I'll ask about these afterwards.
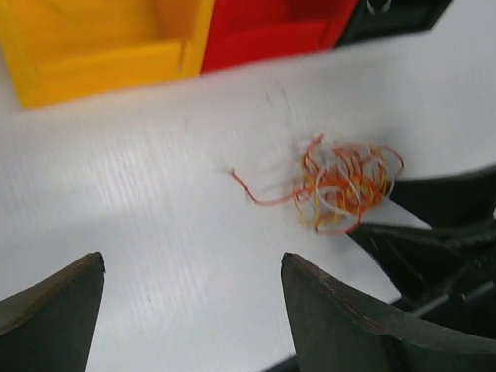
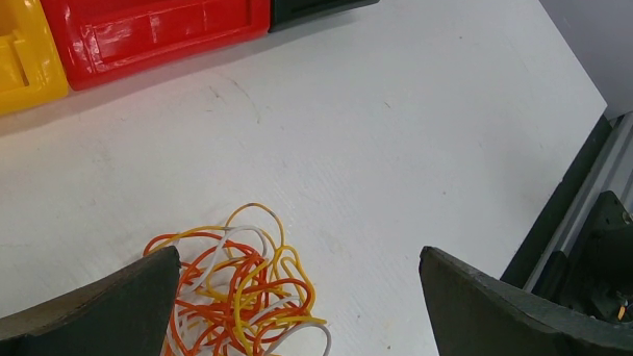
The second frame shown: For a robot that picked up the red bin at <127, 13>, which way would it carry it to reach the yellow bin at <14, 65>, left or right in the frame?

left

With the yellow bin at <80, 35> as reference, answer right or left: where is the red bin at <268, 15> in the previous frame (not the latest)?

right

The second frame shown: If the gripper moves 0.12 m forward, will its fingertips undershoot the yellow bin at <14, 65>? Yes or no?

no

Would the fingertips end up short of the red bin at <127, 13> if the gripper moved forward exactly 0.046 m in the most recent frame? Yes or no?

yes

